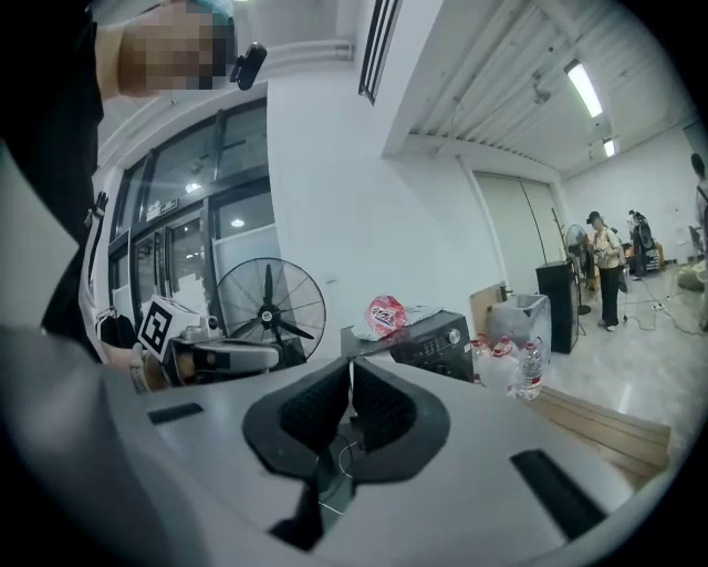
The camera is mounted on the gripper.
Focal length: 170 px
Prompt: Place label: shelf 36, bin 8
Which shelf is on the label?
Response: Shelf 36

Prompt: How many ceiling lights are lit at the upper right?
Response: There are two lit ceiling lights.

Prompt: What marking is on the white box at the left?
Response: A black and white square marker

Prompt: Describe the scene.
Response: A black two-fingered gripper is in the foreground of a white-walled indoor space seen through a fisheye lens. A person with a blurred face is close by at the upper left, near a large black fan and dark-framed glass doors. On the right are plastic bottles, a tall black box and people standing farther back in the room.

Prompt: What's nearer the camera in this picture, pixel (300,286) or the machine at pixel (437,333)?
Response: the machine at pixel (437,333)

